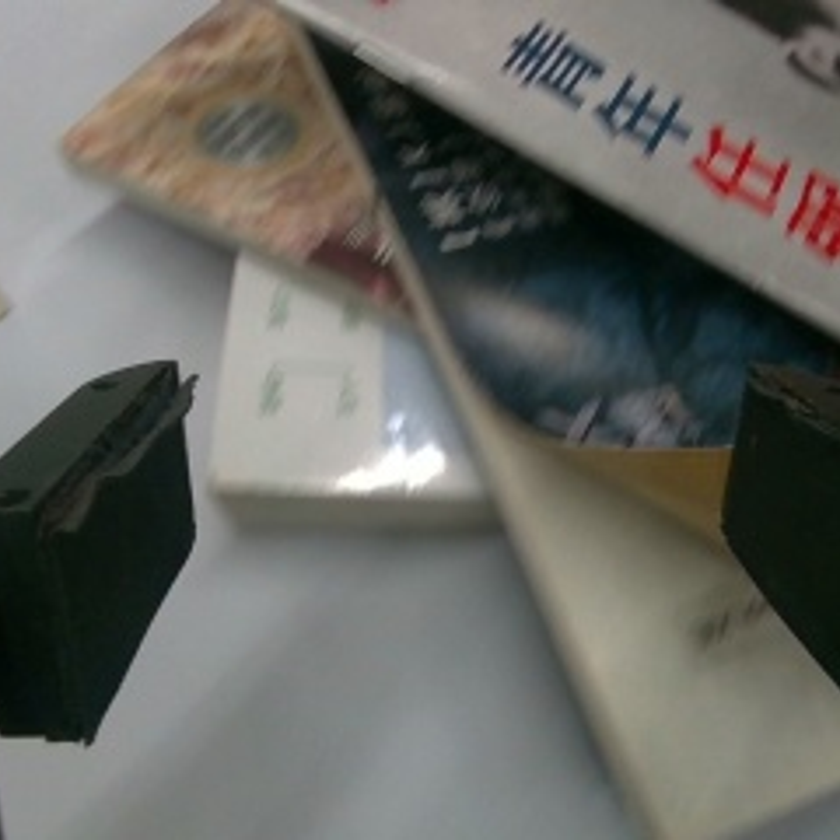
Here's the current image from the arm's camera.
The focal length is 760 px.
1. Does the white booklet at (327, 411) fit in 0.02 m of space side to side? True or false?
False.
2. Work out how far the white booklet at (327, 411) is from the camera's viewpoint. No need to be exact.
15 cm.
